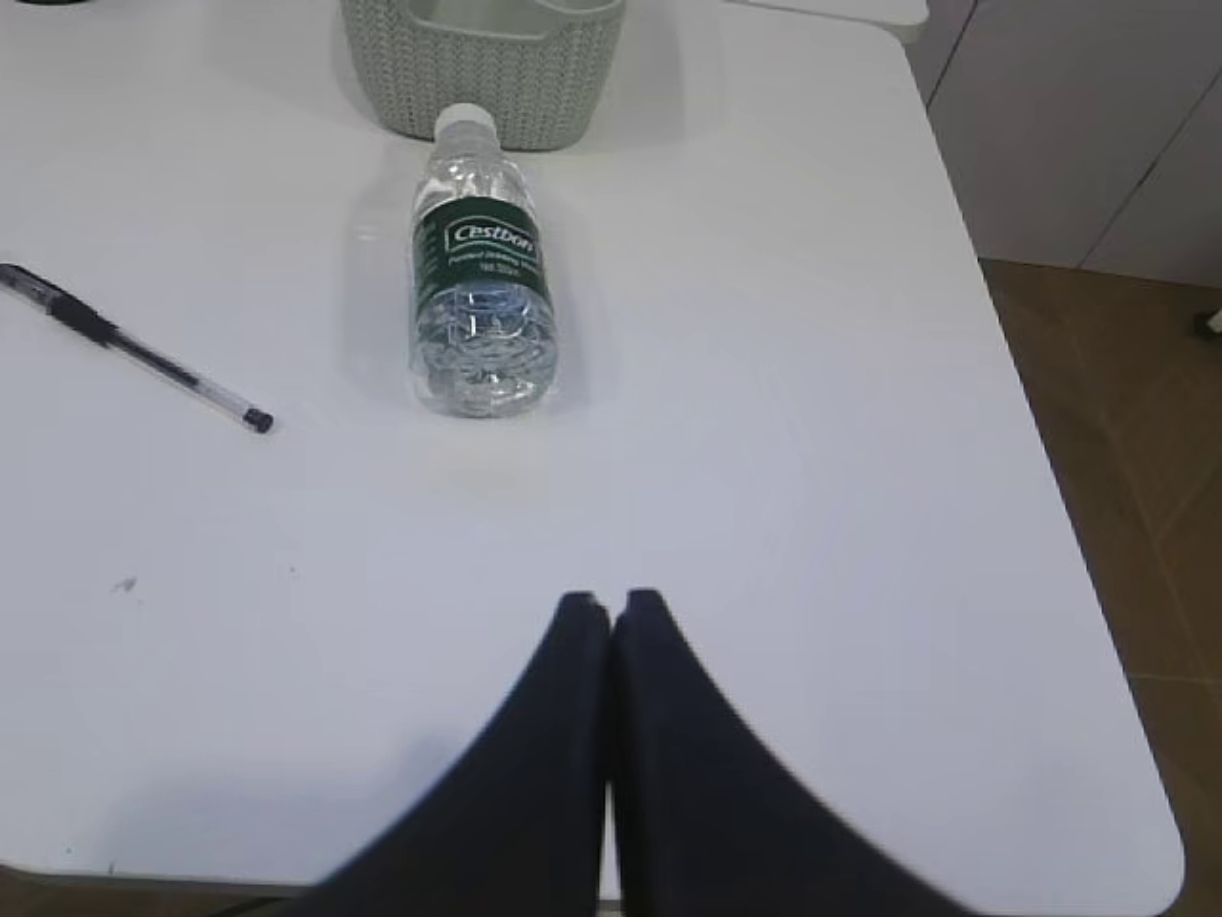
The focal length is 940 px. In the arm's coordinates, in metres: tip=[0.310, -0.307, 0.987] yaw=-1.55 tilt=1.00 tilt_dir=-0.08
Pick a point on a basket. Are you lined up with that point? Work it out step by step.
Basket: at (487, 65)
Spot straight below the gripper: (494, 869)
Offset right in the picture ≈ -0.022 m
Offset up in the picture ≈ 0.372 m
Picture right, in the arm's axes = (cos(yaw), sin(yaw)) = (cos(-1.55), sin(-1.55)) = (0.021, -1.000)
Picture up, in the arm's axes = (-sin(yaw), cos(yaw)) = (1.000, 0.021)
Move = offset right * picture right + offset up * picture up = -0.022 * (0.021, -1.000) + 0.372 * (1.000, 0.021) = (0.372, 0.030) m
New position = tip + move = (0.310, -0.307) + (0.372, 0.030) = (0.682, -0.277) m
Length of the move = sqrt(0.372^2 + 0.030^2) = 0.373 m
Lined up (within 0.02 m)? 0.373 >= 0.02, so no
